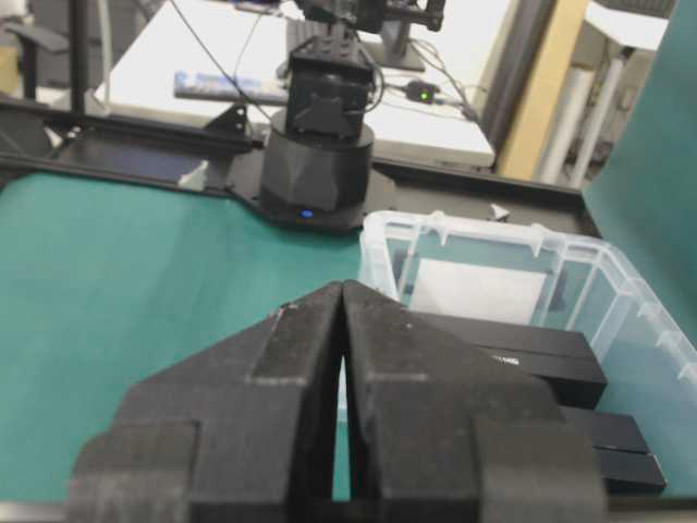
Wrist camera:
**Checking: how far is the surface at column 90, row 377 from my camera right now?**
54.0 cm or so.

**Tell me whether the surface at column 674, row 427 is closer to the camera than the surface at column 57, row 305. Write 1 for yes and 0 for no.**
1

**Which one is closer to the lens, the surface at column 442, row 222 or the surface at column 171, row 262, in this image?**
The surface at column 442, row 222 is in front.

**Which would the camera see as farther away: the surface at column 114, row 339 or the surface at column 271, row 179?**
The surface at column 271, row 179, by depth.

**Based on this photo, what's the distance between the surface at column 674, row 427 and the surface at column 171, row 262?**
Just about 47.3 cm.

